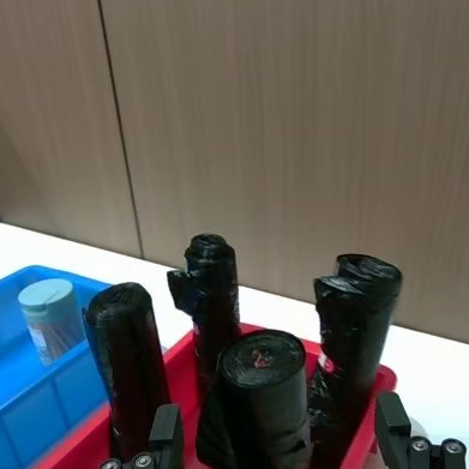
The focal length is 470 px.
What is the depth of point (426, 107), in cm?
42.3
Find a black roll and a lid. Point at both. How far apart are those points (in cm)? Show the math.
Black roll: pixel (119, 318), depth ≈ 27.4 cm
Lid: pixel (49, 296), depth ≈ 44.0 cm
Gap across the image ≈ 11.8 cm
Depth gap = 44.0 - 27.4 = 16.6 cm
Straight-line distance = √(gap across the image² + depth gap²) = √(11.8² + 16.6²) = 20.4 cm
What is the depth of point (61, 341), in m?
0.454
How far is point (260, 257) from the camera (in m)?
0.587
